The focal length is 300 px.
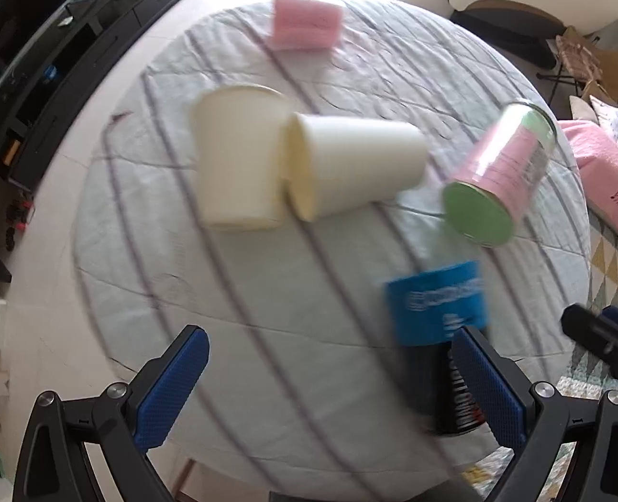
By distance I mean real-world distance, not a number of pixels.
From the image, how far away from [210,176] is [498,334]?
25.4cm

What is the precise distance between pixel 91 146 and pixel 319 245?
1.342 m

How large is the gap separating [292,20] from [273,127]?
12.9 centimetres

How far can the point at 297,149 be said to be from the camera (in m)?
0.174

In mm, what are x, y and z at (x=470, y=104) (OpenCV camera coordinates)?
(168, -153, 247)

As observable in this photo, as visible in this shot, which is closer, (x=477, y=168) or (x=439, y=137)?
(x=477, y=168)

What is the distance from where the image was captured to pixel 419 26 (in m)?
0.265

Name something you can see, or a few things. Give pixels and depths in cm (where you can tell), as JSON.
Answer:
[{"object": "black TV stand", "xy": [48, 70]}, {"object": "round table", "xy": [182, 290], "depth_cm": 20.9}, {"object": "pink cup", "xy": [306, 25], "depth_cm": 21.1}]

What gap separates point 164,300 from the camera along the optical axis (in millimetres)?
207

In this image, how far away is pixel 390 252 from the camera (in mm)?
218

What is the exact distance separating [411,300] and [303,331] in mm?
81

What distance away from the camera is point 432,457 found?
0.186 m

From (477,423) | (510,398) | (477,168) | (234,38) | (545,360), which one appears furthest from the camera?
(234,38)

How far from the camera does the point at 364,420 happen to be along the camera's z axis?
19.4cm

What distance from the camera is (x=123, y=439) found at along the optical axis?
4.9 cm

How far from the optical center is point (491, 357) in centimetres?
7.8

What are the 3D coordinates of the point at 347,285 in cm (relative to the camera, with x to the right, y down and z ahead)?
(2.8, 2.5, 21.3)

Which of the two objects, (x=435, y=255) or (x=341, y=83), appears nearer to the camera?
(x=435, y=255)
